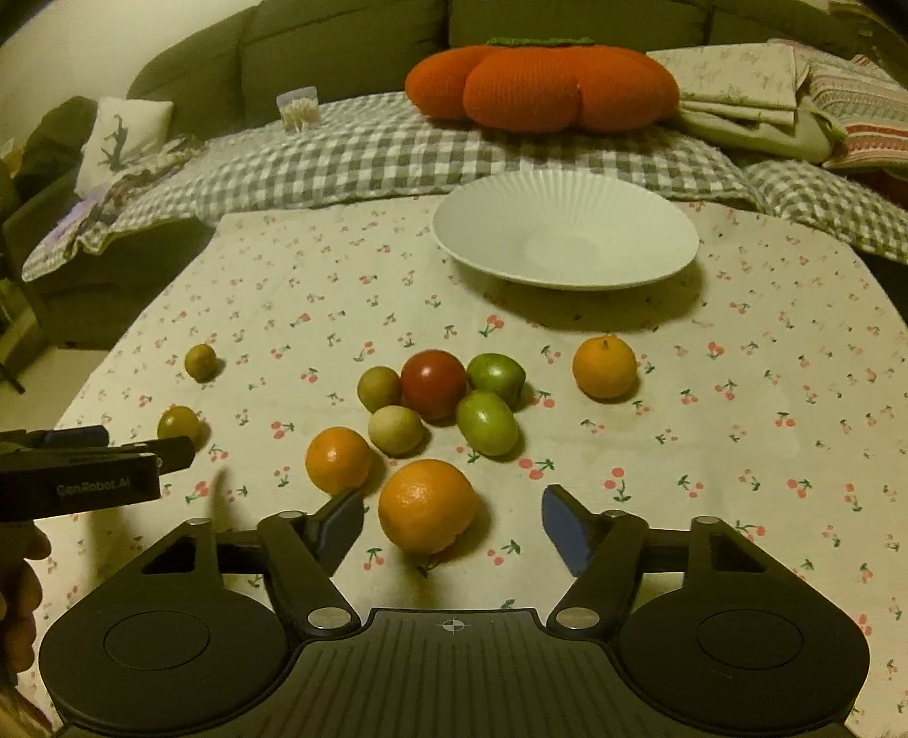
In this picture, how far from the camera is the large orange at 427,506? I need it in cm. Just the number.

16.4

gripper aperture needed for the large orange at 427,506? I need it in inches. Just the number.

1.7

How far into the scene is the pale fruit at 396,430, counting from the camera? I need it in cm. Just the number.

21.0

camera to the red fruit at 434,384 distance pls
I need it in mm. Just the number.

217

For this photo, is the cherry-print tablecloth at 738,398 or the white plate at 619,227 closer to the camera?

cherry-print tablecloth

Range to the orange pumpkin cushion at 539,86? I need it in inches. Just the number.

13.9

